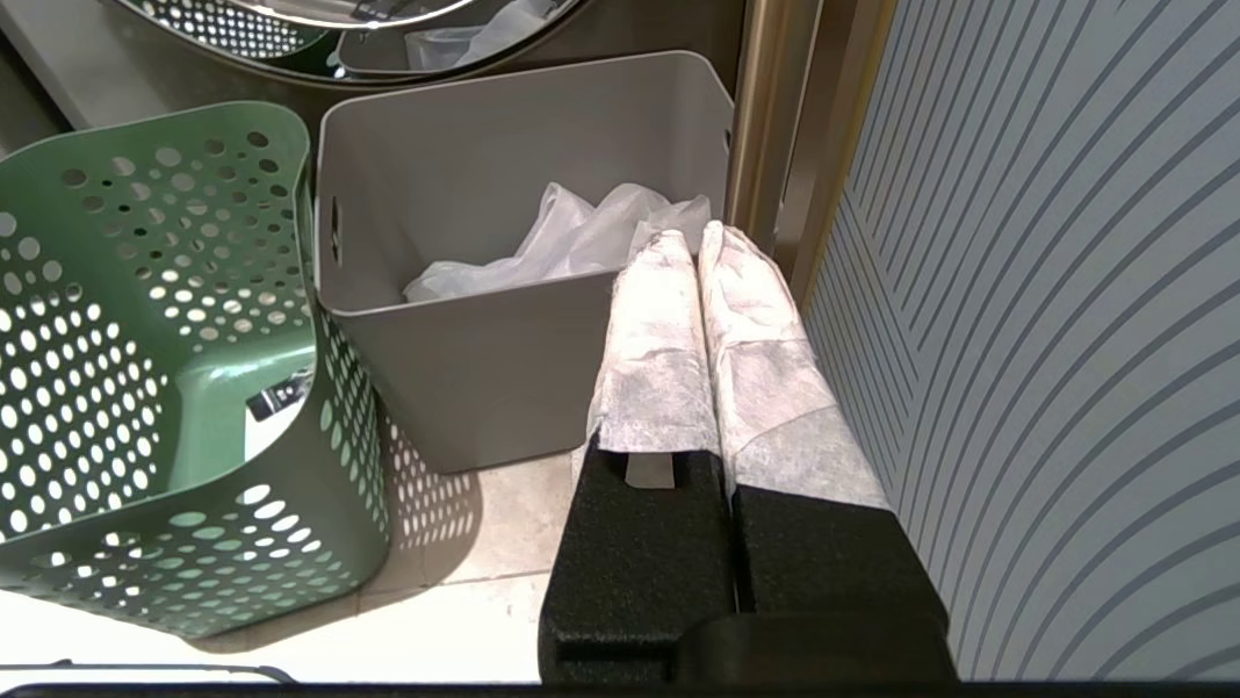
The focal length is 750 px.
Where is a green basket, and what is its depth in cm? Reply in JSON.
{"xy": [80, 490], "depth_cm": 63.8}
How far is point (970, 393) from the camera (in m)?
0.292
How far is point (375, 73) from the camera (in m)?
0.700
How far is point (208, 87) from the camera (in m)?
0.707
